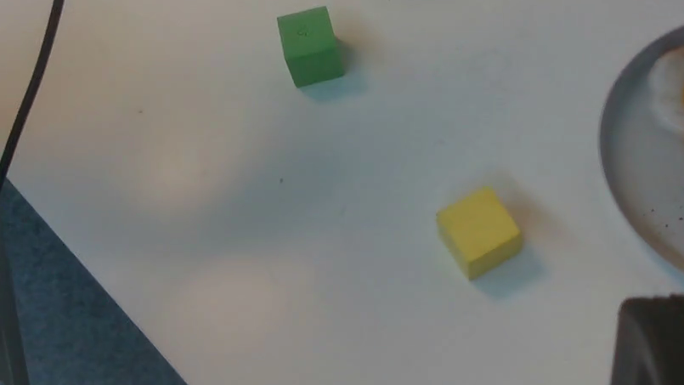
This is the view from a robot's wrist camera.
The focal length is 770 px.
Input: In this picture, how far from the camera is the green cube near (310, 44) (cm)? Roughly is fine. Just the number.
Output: 49
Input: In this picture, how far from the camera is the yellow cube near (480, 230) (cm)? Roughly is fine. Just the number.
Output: 42
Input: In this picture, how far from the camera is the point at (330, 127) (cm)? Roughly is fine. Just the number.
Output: 51
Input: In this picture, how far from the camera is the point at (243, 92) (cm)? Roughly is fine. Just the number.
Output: 53
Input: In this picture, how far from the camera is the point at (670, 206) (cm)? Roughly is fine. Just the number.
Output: 44
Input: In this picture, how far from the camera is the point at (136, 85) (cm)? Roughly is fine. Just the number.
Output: 54
